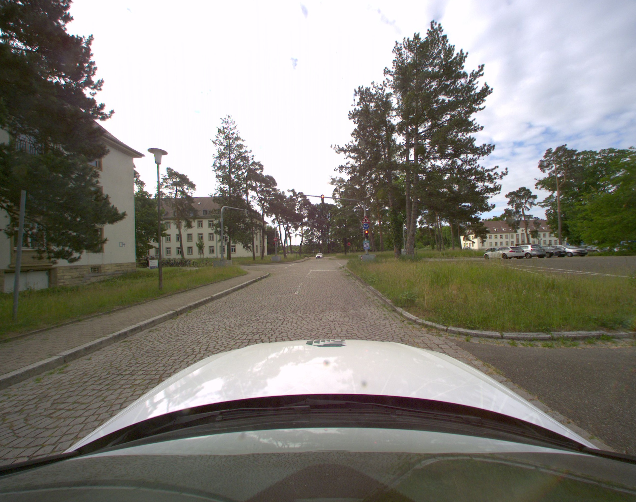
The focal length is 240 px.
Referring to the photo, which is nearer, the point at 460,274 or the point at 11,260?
the point at 460,274

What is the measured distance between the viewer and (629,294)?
535 centimetres

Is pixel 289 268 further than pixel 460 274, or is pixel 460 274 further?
pixel 289 268

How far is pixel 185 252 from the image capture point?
64041 millimetres

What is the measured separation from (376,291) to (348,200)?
15952mm

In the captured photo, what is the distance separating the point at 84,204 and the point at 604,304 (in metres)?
16.5

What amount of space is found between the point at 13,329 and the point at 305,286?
800 centimetres

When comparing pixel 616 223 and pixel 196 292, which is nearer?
pixel 196 292

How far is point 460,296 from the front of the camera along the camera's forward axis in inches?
256

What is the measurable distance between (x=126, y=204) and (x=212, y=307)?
23.0 meters

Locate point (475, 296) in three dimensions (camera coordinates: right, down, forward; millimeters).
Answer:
(3855, 1177, 5988)

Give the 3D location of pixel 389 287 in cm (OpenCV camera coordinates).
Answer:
(233, 129, 826)

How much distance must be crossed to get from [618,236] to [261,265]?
3763 centimetres

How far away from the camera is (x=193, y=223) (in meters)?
64.2

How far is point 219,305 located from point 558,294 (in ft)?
29.5

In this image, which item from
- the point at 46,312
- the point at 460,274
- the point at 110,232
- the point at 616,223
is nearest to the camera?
the point at 46,312

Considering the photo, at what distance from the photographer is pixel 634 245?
21762 millimetres

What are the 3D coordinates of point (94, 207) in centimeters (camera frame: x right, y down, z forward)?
(-912, -164, 951)

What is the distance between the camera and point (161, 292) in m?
8.74

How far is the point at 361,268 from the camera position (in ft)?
50.8

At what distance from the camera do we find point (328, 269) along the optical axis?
845 inches

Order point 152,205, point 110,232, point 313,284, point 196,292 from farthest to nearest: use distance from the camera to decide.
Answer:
1. point 152,205
2. point 110,232
3. point 313,284
4. point 196,292

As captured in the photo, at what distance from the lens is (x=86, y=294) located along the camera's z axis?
7.25 metres
